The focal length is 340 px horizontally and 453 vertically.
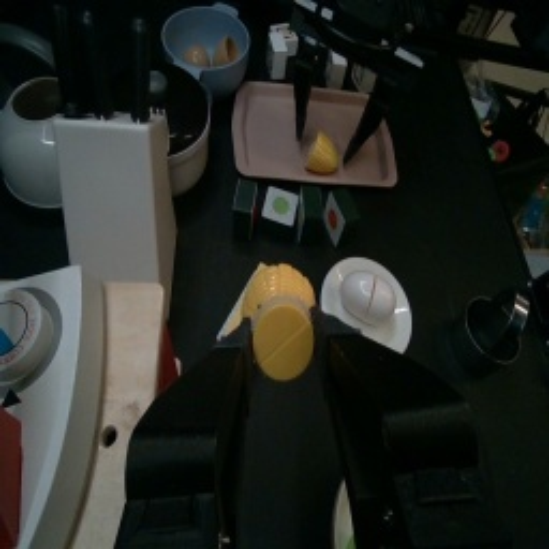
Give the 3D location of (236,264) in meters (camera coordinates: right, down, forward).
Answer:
(-0.044, -0.010, 0.385)

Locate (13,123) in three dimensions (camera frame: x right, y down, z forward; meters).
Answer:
(-0.264, -0.116, 0.336)

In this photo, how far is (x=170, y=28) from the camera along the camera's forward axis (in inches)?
18.41

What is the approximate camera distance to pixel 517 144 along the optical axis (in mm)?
858

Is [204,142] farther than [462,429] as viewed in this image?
Yes

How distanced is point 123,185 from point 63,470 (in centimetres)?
16.6

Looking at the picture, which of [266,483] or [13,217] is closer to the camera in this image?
[266,483]

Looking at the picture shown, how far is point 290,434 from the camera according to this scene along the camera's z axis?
31.7cm

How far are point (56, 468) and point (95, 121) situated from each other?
0.618 ft

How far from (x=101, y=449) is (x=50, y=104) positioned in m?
0.326

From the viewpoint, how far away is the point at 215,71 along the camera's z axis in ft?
1.447

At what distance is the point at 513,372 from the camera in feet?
1.221

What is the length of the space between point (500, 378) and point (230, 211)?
34.0 cm

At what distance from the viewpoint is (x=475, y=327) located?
1.223 ft

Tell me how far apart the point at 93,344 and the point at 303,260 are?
0.252m

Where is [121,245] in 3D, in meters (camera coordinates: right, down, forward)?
(-0.130, -0.020, 0.283)

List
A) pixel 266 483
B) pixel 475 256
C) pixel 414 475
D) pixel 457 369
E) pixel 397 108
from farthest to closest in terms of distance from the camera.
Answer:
1. pixel 397 108
2. pixel 475 256
3. pixel 457 369
4. pixel 266 483
5. pixel 414 475

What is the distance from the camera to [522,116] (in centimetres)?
90.1

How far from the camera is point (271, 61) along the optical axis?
0.526 metres

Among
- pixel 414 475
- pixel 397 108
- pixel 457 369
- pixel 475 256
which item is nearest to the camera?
pixel 414 475

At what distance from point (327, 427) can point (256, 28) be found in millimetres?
512

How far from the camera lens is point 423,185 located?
0.476 meters
